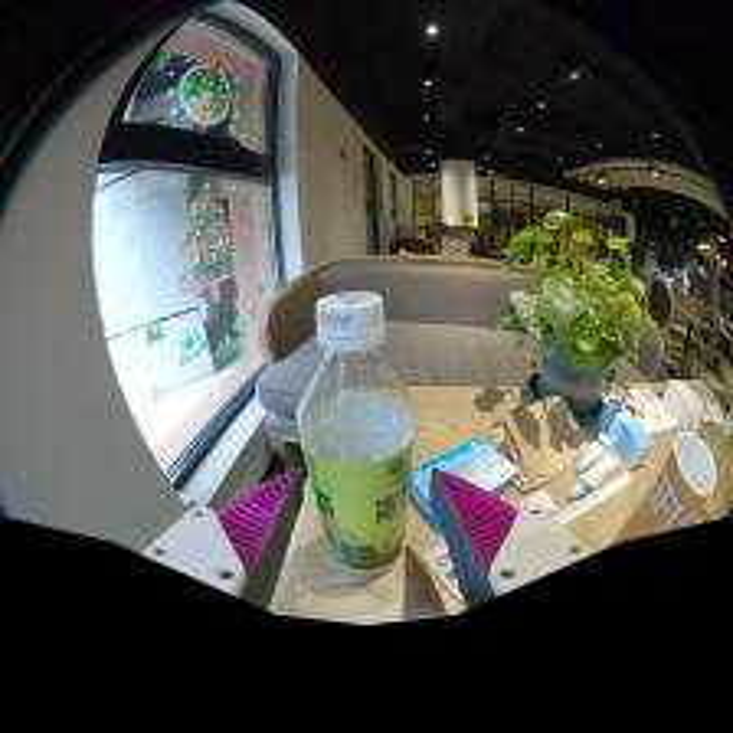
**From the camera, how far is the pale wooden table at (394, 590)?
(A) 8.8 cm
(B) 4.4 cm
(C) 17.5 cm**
(C)

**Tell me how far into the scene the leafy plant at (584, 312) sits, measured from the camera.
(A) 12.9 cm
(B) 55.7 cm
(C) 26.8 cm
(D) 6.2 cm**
(C)

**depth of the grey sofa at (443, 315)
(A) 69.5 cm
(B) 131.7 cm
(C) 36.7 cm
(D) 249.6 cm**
(B)

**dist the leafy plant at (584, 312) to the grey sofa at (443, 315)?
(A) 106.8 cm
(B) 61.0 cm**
(A)

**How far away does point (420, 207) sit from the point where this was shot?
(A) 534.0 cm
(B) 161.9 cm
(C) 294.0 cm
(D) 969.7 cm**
(A)

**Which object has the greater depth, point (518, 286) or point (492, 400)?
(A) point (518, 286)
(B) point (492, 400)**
(A)

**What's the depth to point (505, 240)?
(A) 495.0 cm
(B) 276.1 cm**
(A)

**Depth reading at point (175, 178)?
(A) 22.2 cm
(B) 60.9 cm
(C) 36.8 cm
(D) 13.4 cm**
(B)

